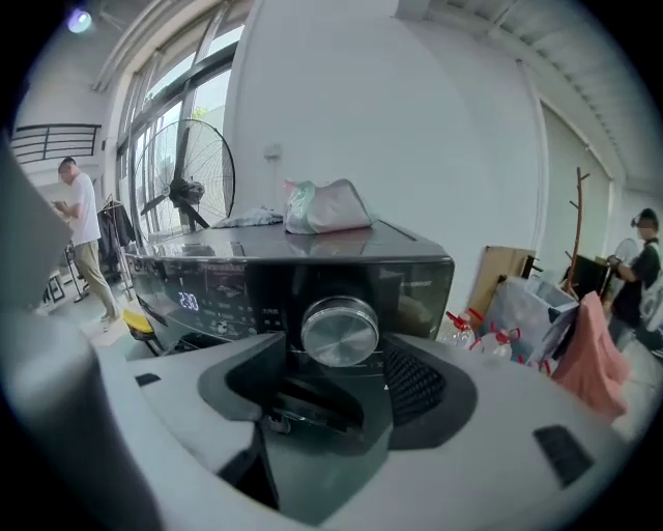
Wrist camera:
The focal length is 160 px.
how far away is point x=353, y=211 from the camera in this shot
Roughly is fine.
0.26 m
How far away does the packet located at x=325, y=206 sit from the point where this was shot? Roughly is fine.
0.24 m
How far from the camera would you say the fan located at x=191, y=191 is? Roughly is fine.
0.74 m
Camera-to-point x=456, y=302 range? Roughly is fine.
1.12 m
